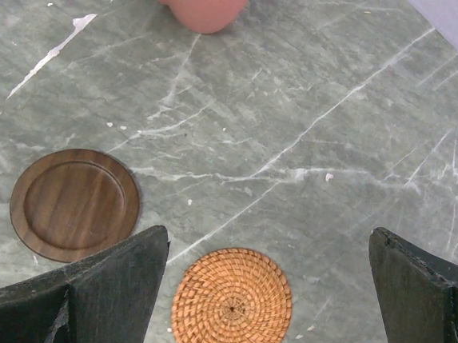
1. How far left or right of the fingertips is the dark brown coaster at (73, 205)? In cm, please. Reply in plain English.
From here, 15.8 centimetres to the left.
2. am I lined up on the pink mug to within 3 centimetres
No.
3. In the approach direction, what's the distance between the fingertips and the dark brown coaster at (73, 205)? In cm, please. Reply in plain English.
Roughly 8.3 centimetres.
